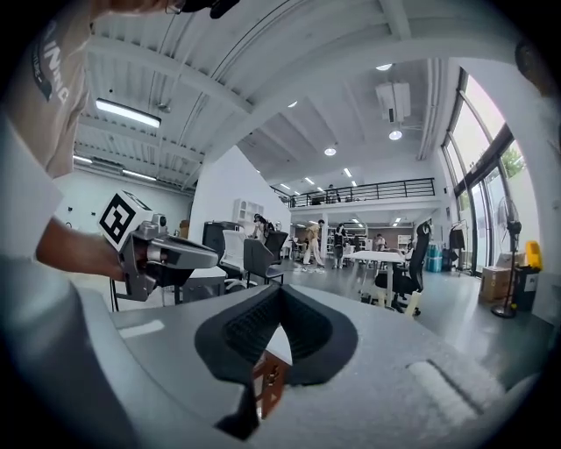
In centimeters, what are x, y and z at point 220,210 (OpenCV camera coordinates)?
(-154.3, -25.7, 323.3)

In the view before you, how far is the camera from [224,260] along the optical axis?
1774 mm

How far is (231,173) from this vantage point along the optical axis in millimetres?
3528

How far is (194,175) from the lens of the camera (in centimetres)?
328.4

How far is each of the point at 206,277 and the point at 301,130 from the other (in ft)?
21.222

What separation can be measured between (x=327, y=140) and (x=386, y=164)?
2.963 metres

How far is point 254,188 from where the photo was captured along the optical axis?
4250 millimetres

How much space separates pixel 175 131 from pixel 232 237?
2284 mm

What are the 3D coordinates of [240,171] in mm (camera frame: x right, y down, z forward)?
(-1210, -1504, 3802)

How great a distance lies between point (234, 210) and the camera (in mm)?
3619

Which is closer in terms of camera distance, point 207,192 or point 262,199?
point 207,192

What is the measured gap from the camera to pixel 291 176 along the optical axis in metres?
7.665

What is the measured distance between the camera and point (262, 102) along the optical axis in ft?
4.099

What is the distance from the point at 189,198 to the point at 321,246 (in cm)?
607.0

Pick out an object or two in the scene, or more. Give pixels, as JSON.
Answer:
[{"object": "cabinet", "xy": [267, 382]}]

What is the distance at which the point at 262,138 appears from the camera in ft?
19.692

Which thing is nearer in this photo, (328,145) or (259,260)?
(259,260)
